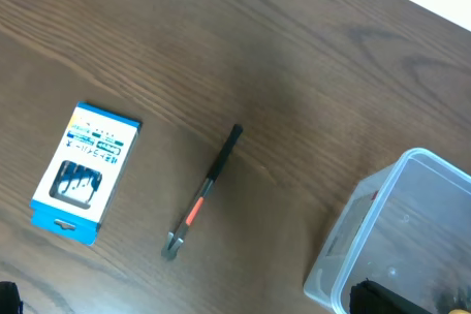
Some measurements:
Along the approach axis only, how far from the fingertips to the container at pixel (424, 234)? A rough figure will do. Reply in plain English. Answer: The along-axis distance from the fingertips to the container at pixel (424, 234) works out to 27 cm.
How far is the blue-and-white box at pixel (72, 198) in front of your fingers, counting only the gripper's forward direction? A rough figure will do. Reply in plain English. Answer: Projected onto the approach axis, the distance from the fingertips to the blue-and-white box at pixel (72, 198) comes to 25 cm.
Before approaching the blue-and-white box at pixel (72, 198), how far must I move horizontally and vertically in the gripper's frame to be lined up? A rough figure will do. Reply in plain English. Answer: The sideways and vertical offset from the gripper's axis to the blue-and-white box at pixel (72, 198) is 13 cm to the left and 11 cm down.
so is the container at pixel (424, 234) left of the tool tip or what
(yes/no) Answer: no
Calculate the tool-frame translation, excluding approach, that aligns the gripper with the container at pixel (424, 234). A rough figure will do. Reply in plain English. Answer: The in-plane displacement from the gripper axis to the container at pixel (424, 234) amounts to 29 cm to the right and 17 cm down.
